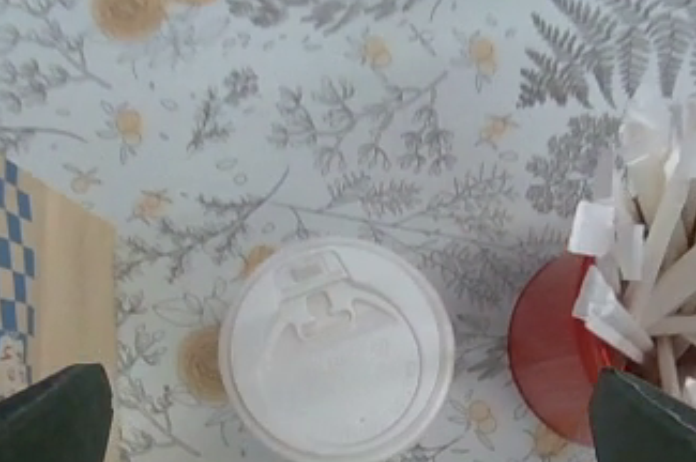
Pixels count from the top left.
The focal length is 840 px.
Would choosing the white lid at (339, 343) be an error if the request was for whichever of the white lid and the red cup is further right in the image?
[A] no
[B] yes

[B]

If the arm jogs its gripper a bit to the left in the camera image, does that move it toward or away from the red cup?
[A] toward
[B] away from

[B]

